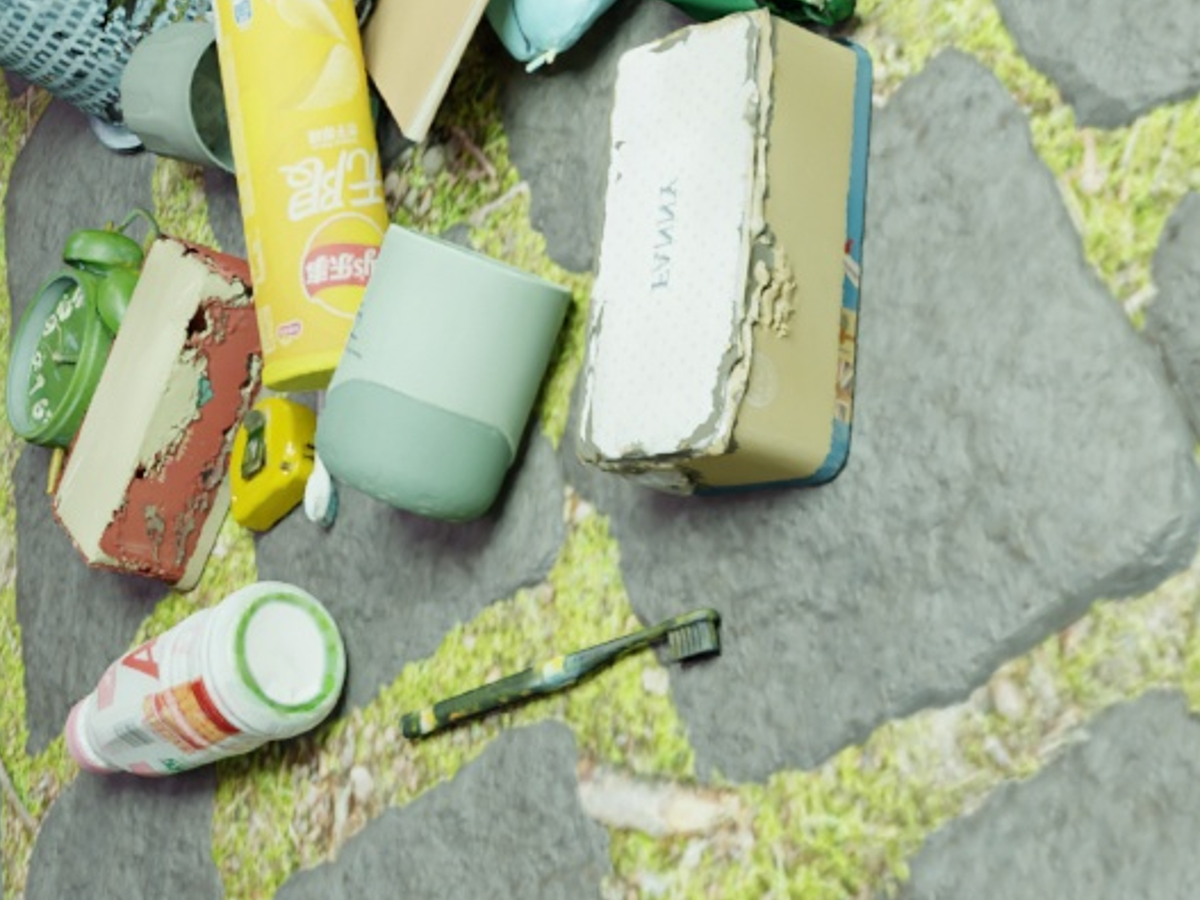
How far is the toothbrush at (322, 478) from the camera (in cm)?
101.7
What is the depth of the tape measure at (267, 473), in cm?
102.2
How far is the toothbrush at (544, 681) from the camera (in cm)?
80.7
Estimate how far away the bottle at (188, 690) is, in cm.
98.8
